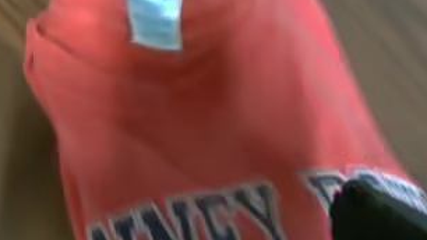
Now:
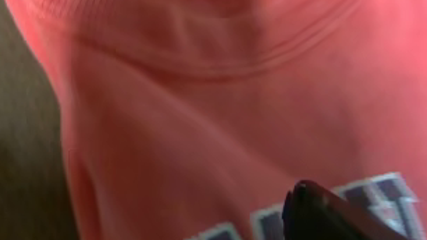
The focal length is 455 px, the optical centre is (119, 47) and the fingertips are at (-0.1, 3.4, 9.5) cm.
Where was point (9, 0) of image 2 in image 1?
[27, 75]
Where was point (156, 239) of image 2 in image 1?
[112, 212]
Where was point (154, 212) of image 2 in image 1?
[111, 197]
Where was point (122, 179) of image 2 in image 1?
[96, 178]
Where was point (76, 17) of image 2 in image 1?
[68, 87]
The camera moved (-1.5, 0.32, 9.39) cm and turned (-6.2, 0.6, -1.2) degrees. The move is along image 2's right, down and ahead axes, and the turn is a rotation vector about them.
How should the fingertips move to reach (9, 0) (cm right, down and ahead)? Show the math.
Same point in image 1: (27, 75)
Lens distortion: small
With the camera's turn undone = (27, 75) rotated by (6.2, -0.6, 1.2) degrees = (22, 24)
Disparity in y = 24 - 0 = 24 px
Pixels from centre = 24 - 47 = -23 px
Depth = (focal length * move down - pixels from centre * move ahead) / disparity = (455 * 0.32 - (-23) * 9.39) / 24 = (145.6 - (-215.97)) / 24 = 361.57 / 24 = 15.1 cm
Right of the camera = (x - centre x) * depth / focal length = (9 - 119) * 15.1 / 455 = -3.7 cm
Down from the camera = (y - centre y) * depth / focal length = (0 - 47) * 15.1 / 455 = -1.6 cm
From the fingertips = (right, down, depth) - fingertips = (-3.7, -1.6, 15.1) - (-0.1, 3.4, 9.5) = (-3.6, -5.0, 5.6) cm
Would closing now pinch that exact spot? no
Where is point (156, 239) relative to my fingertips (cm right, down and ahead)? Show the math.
Same point in image 1: (112, 212)
Lens distortion: small
With the camera's turn undone = (112, 212) rotated by (6.2, -0.6, 1.2) degrees = (105, 158)
Disparity in y = 158 - 239 = -81 px
Pixels from centre = 158 - 47 = 111 px
Depth = (focal length * move down - pixels from centre * move ahead) / disparity = (455 * 0.32 - 111 * 9.39) / (-81) = (145.6 - 1042.29) / (-81) = -896.69 / (-81) = 11.1 cm
Right of the camera = (x - centre x) * depth / focal length = (156 - 119) * 11.1 / 455 = 0.9 cm
Down from the camera = (y - centre y) * depth / focal length = (239 - 47) * 11.1 / 455 = 4.7 cm
From the fingertips = (right, down, depth) - fingertips = (0.9, 4.7, 11.1) - (-0.1, 3.4, 9.5) = (1.0, 1.3, 1.6) cm
Would closing now pinch that exact spot? no
